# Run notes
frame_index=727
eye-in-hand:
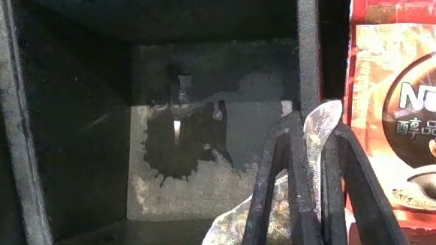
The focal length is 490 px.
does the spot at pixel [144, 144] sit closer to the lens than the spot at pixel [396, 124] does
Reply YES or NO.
NO
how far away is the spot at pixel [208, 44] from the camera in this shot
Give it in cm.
19.2
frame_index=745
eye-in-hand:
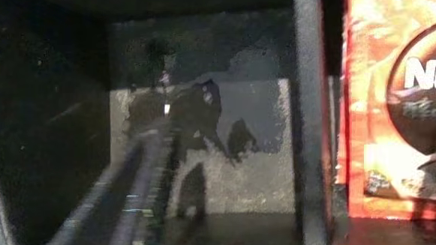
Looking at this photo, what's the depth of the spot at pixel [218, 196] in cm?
17.8
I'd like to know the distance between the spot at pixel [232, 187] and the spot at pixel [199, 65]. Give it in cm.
4.5
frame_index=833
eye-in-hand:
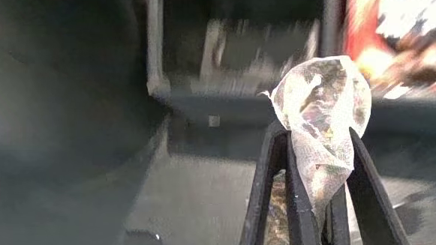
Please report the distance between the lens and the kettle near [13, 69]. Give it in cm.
18.4
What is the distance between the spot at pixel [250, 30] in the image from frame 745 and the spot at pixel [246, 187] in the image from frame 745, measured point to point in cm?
5.6
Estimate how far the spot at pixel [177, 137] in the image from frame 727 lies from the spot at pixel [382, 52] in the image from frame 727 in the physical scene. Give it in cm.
9.4
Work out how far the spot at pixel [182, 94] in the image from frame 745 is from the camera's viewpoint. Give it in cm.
18.0
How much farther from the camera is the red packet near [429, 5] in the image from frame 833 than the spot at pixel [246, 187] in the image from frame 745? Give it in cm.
3.8
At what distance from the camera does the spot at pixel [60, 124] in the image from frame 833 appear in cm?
22.7
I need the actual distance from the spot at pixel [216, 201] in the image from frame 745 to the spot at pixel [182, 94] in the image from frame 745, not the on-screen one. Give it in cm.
4.1
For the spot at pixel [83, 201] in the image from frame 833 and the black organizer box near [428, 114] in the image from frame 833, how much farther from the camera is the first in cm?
6.9
